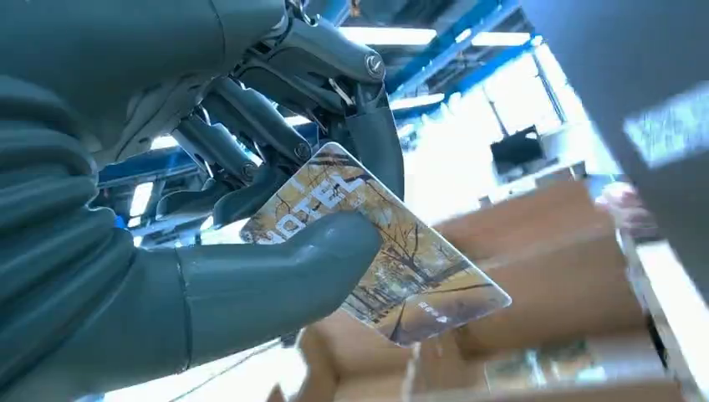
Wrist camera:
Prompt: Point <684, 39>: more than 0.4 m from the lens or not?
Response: No.

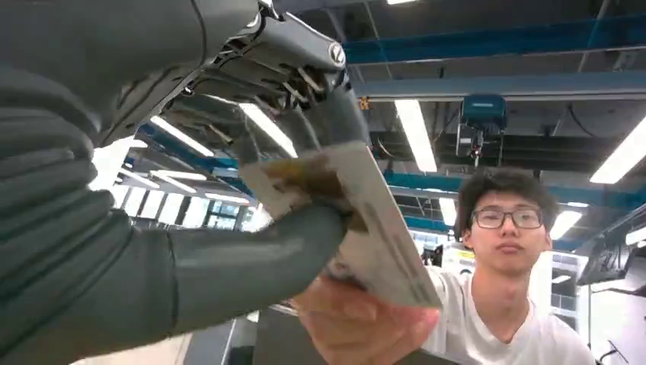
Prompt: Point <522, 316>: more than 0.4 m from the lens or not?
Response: Yes.

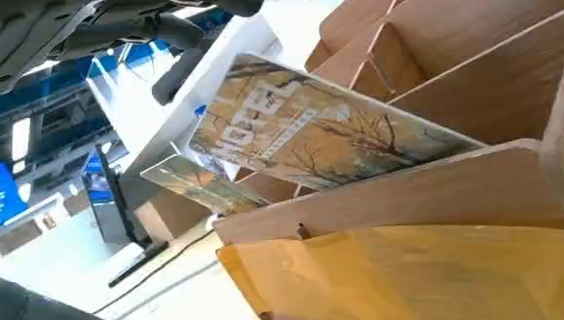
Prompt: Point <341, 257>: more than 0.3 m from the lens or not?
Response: No.

